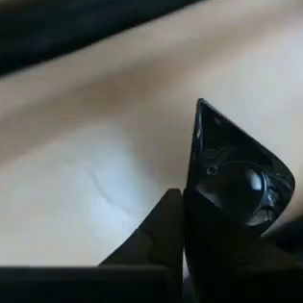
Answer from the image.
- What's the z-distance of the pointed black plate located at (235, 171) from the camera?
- ~11.5 centimeters
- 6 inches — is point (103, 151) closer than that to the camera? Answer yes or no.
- Yes
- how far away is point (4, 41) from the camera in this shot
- ~7.9 centimeters
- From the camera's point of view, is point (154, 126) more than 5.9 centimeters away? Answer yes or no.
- Yes
